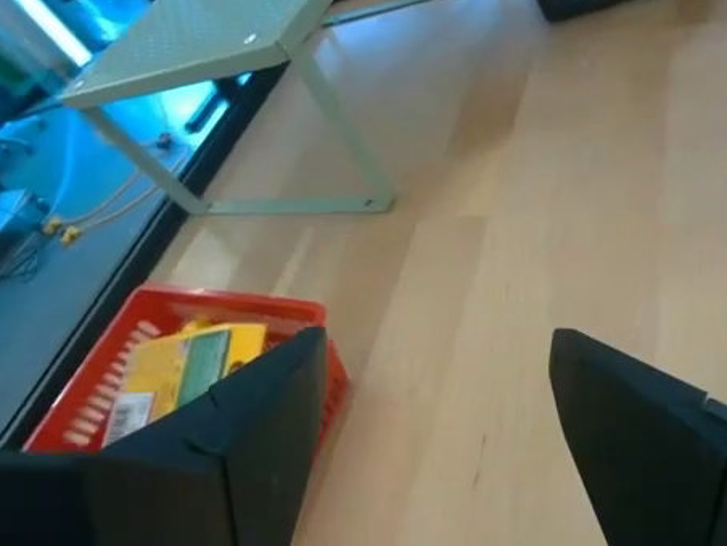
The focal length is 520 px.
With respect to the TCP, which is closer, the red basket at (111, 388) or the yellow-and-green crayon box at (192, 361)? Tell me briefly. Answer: I'd say the yellow-and-green crayon box.
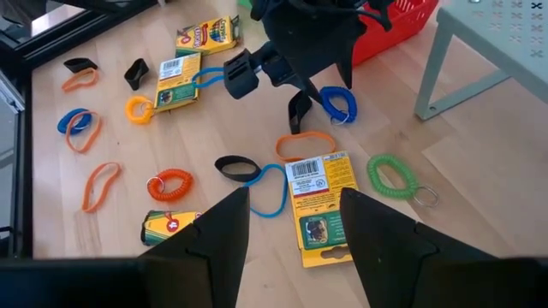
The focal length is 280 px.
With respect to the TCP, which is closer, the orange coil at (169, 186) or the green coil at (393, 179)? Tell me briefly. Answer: I'd say the green coil.
